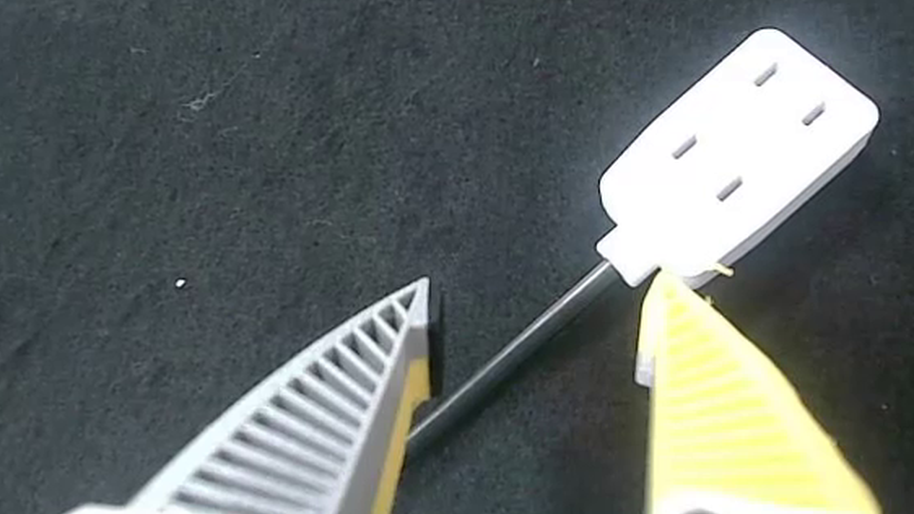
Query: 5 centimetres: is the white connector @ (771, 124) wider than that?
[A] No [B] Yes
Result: [A]
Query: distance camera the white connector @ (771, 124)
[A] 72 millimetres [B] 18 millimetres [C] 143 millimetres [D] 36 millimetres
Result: [C]
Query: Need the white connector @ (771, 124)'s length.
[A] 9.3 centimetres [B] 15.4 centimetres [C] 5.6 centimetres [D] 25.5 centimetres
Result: [C]
